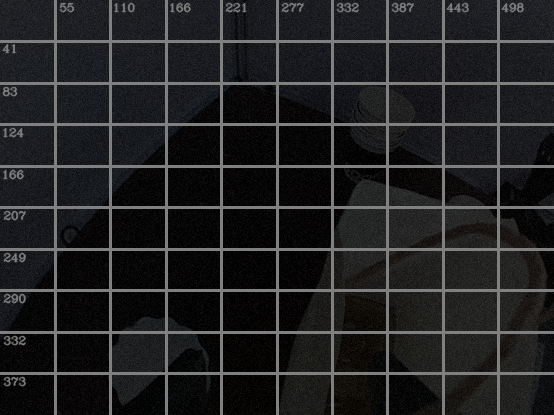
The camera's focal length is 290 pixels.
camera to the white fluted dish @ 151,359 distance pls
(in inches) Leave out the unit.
12.7
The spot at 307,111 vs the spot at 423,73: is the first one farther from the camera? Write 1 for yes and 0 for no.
1
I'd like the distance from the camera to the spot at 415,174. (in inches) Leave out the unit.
20.9
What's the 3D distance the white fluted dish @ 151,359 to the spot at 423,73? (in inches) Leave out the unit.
26.1
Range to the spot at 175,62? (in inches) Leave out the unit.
19.4
